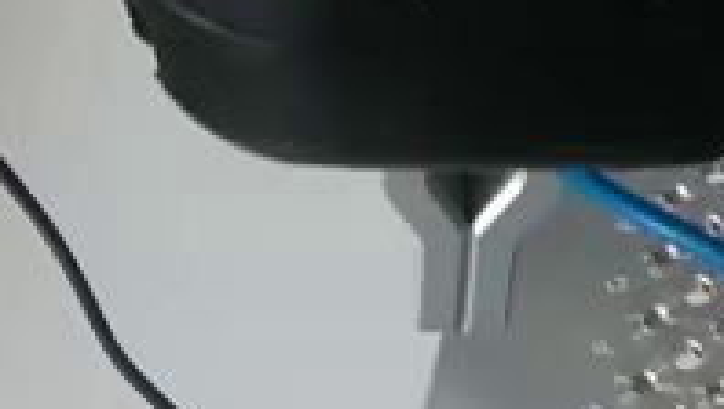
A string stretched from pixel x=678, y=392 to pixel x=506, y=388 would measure 48 mm.
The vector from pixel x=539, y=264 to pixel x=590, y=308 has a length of 22 mm.
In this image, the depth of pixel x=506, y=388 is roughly 320 mm.
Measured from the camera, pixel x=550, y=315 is 326 mm away.
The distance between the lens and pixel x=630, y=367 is 310 mm.
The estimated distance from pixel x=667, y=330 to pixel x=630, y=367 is 15 mm.
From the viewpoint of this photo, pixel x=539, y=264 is 336 mm away.
